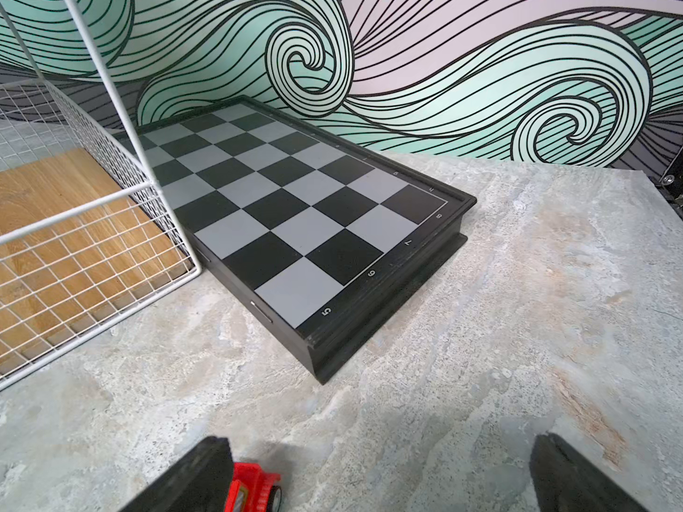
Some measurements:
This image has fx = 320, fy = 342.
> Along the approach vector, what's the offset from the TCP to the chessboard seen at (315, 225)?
18.1 cm
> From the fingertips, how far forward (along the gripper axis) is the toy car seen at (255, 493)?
2.7 cm
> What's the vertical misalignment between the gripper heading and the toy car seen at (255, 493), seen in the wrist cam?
down: 6.5 cm
